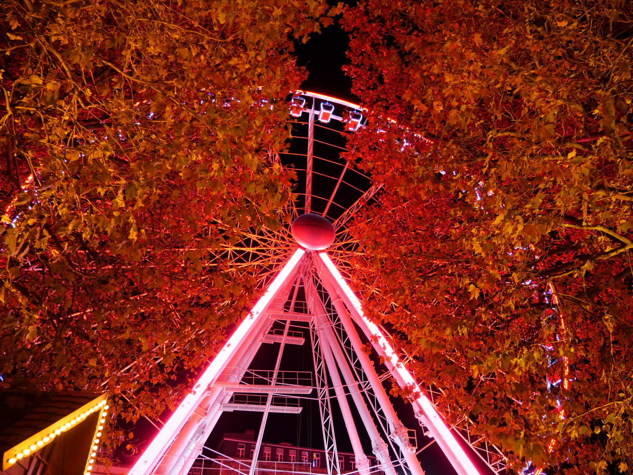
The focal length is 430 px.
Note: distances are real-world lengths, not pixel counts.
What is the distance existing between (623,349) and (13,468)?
26.5ft

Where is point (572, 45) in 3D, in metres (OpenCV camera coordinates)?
(2.98, -2.24, 4.99)

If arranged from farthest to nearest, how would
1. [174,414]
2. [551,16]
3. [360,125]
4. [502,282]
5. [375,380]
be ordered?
[360,125], [375,380], [174,414], [502,282], [551,16]

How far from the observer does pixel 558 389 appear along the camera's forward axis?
5.42 meters

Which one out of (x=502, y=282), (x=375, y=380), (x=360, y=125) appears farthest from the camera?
(x=360, y=125)

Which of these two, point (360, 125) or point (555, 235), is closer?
point (555, 235)

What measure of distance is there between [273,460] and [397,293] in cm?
4997

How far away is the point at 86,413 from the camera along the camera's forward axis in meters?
5.11

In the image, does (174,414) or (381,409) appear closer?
(174,414)

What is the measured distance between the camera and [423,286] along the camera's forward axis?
7.05 metres

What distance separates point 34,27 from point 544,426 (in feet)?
23.5

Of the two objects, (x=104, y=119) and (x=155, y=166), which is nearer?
(x=155, y=166)

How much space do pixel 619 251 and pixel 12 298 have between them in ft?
26.6

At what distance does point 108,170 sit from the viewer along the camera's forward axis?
179 inches

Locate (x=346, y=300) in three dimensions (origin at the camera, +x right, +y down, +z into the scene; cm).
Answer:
(79, 168, 1139)

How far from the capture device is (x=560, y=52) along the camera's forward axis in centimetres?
461

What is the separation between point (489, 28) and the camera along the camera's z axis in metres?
5.98

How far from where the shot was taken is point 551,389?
5.66 metres

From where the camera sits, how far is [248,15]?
4.99 m

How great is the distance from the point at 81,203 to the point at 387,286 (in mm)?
6255

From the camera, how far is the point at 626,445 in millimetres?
5387

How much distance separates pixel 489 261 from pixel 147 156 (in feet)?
16.1

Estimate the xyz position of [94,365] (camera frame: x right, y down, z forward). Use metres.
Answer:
(-3.09, 1.78, 5.97)
